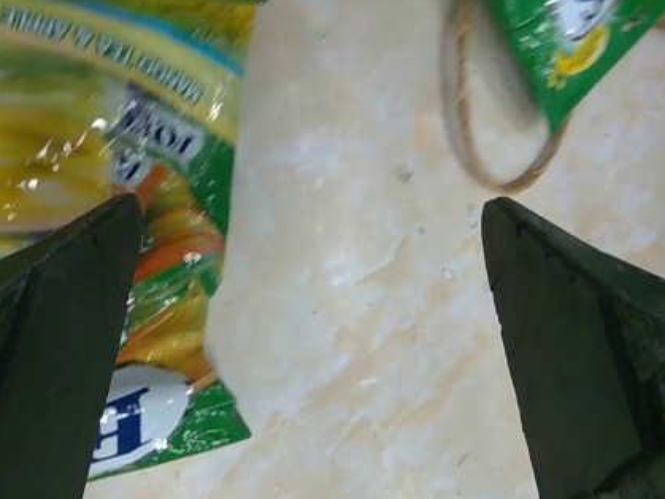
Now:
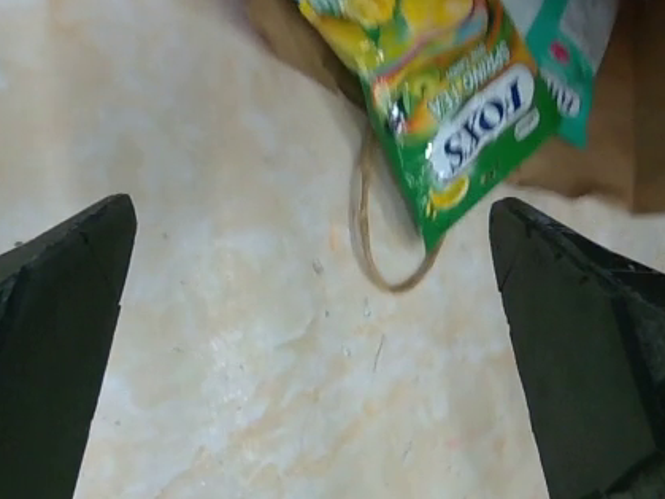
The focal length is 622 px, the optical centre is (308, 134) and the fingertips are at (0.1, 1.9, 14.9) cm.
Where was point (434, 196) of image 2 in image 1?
[560, 61]
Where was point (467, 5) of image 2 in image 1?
out of view
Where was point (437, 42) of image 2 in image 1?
out of view
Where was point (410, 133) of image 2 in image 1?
out of view
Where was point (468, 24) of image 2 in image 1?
out of view
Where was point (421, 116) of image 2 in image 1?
out of view
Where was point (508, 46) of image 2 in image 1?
out of view
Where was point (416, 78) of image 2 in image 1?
out of view
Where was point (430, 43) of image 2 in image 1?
out of view
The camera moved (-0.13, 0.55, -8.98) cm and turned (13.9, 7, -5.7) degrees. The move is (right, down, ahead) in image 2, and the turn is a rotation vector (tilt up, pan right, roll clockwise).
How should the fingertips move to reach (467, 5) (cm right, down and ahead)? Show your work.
Same point in image 1: out of view, so can't triangulate
Depth by eye ≈ 33.9 cm
Right of the camera = (x - centre x) × depth / focal length = (467 - 308) × 33.9 / 622 = 8.7 cm
Down from the camera = (y - centre y) × depth / focal length = (5 - 134) × 33.9 / 622 = -7.0 cm
From the fingertips = (right, down, depth) - fingertips = (8.7, -7.0, 33.9) - (0.1, 1.9, 14.9) = (8.6, -8.9, 19.0) cm
Between the fingers? no
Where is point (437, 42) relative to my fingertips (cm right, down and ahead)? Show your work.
Same point in image 1: out of view, so can't triangulate
Depth by eye ≈ 32.9 cm
Right of the camera = (x - centre x) × depth / focal length = (437 - 308) × 32.9 / 622 = 6.8 cm
Down from the camera = (y - centre y) × depth / focal length = (42 - 134) × 32.9 / 622 = -4.9 cm
From the fingertips = (right, down, depth) - fingertips = (6.8, -4.9, 32.9) - (0.1, 1.9, 14.9) = (6.7, -6.8, 18.0) cm
Between the fingers? no
